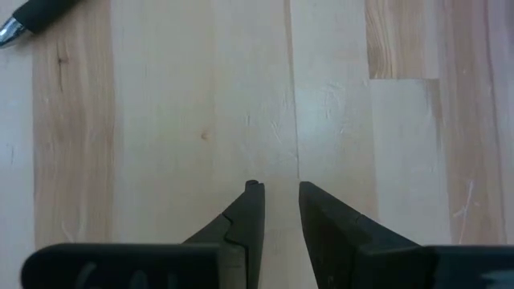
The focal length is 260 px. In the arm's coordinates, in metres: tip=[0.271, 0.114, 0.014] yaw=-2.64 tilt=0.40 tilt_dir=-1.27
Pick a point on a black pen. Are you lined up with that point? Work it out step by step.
Black pen: at (30, 16)
Where the gripper would land: (273, 183)
Gap right in the image ~ -0.118 m
Gap up in the image ~ 0.081 m
Image right, in the arm's axes = (cos(yaw), sin(yaw)) = (cos(-2.64), sin(-2.64)) = (-0.877, -0.481)
Image up, in the arm's axes = (-sin(yaw), cos(yaw)) = (0.481, -0.877)
Move = gap right * image right + gap up * image up = -0.118 * (-0.877, -0.481) + 0.081 * (0.481, -0.877) = (0.142, -0.014) m
Target = tip + move = (0.271, 0.114) + (0.142, -0.014) = (0.413, 0.100) m
Length of the move = sqrt(0.142**2 + (-0.014)**2) = 0.143 m
Lined up (within 0.02 m)? 0.143 >= 0.02, so no
